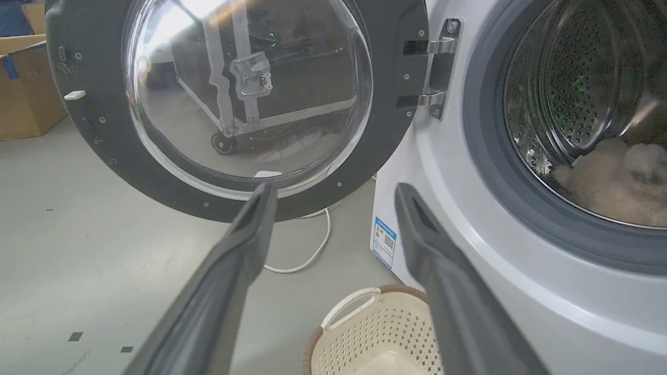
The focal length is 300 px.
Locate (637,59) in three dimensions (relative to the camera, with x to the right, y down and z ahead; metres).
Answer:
(0.549, -0.231, 0.506)

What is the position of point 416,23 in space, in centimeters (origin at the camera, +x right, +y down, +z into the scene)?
(10.5, -20.9, 36.8)

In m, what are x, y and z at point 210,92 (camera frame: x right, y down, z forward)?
(-0.146, -0.112, 0.343)

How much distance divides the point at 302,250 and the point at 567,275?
56.3 cm

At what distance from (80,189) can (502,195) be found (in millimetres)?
1263

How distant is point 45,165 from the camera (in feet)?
3.686

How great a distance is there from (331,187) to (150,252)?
0.590 m

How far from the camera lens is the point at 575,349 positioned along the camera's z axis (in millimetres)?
370

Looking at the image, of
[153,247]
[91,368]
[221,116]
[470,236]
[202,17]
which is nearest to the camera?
[202,17]

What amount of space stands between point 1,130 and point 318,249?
162.0 centimetres

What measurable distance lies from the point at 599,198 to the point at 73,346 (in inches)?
38.44

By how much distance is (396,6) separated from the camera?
349 millimetres

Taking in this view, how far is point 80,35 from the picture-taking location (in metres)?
0.298

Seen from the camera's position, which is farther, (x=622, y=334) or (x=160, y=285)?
(x=160, y=285)

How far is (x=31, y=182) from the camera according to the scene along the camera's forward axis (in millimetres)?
1023

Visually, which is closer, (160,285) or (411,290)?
(411,290)

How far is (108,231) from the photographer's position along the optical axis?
0.830 metres

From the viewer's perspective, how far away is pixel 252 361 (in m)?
0.562

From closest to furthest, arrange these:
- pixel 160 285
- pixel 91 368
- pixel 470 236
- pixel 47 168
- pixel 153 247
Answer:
pixel 470 236 < pixel 91 368 < pixel 160 285 < pixel 153 247 < pixel 47 168

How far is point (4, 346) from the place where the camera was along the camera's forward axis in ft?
1.790

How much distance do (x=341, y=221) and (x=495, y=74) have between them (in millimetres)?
587

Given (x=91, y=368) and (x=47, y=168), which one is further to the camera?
(x=47, y=168)

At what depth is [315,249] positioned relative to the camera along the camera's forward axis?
0.792 meters
